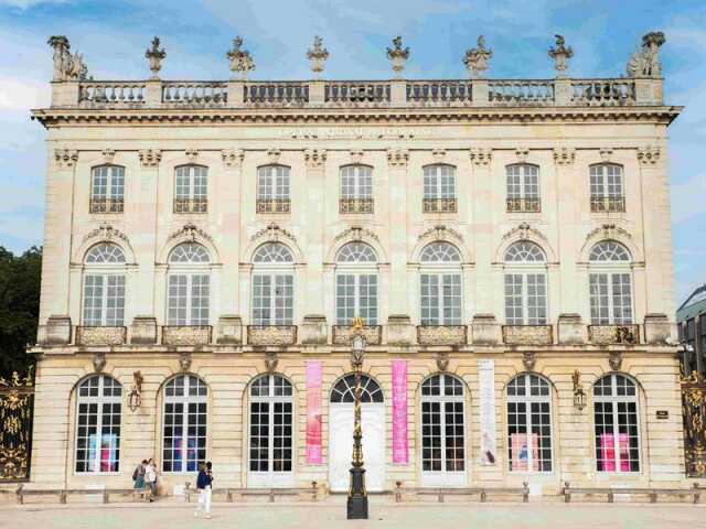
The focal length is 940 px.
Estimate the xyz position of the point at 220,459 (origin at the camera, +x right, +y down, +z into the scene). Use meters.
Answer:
(-4.67, 6.84, 33.06)

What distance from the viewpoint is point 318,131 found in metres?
35.2

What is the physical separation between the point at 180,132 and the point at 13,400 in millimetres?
11407

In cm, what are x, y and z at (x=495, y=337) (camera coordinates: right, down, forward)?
(514, 264, 3384)

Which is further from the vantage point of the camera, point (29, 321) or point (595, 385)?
point (29, 321)

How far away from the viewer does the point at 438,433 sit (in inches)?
1316

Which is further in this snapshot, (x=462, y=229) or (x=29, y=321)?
(x=29, y=321)

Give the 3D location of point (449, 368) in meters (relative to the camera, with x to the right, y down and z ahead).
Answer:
(3.44, 3.72, 33.56)

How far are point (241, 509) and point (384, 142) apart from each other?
1461cm

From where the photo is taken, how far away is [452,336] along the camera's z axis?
3388 centimetres

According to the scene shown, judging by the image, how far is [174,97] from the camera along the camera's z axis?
35.6 m

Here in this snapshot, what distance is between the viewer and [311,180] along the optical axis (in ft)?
115

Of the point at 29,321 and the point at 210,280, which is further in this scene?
the point at 29,321

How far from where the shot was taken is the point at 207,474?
2606 cm

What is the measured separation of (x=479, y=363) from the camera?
33562mm

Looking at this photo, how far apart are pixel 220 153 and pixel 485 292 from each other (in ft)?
36.5

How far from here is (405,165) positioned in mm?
35125

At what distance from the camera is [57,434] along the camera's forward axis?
33.2m

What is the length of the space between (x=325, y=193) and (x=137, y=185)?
23.1 feet

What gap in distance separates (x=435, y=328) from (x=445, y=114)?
315 inches

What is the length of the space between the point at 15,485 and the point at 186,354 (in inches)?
283
